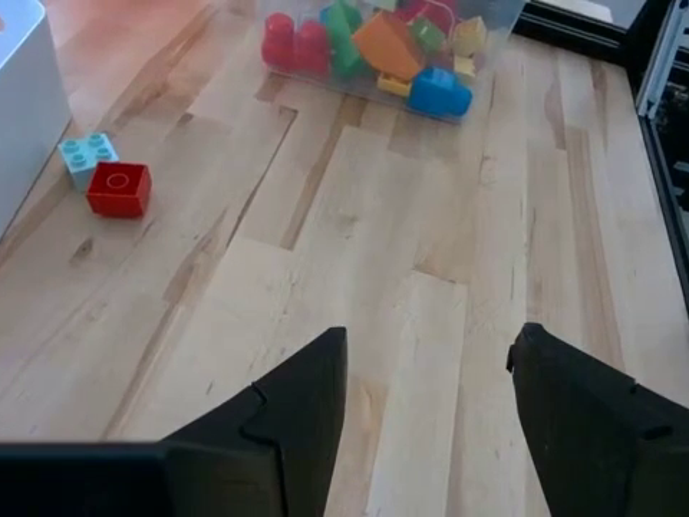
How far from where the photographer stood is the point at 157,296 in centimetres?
30.6

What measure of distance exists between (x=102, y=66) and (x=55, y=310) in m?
0.249

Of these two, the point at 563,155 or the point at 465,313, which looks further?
the point at 563,155

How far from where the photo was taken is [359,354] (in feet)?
0.981

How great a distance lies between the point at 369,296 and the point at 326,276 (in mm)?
34

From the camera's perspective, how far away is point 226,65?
0.461 meters

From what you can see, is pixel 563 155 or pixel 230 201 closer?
pixel 230 201

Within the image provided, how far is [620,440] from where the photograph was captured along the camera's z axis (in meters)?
0.060

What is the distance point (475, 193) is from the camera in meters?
0.403

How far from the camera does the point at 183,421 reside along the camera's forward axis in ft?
0.863

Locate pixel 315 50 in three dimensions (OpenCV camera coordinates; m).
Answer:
(-0.026, -0.193, 0.437)

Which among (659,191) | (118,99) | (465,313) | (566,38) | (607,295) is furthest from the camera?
(566,38)

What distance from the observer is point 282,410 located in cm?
6.7

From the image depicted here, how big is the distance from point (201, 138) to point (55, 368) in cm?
20.7

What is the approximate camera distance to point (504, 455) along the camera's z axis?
0.887 feet

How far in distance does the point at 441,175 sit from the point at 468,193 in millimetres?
29

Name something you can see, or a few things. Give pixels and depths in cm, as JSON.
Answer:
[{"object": "pale blue brick", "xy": [88, 151], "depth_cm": 34.4}]

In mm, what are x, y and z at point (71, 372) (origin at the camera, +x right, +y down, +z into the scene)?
(-152, 64, 272)
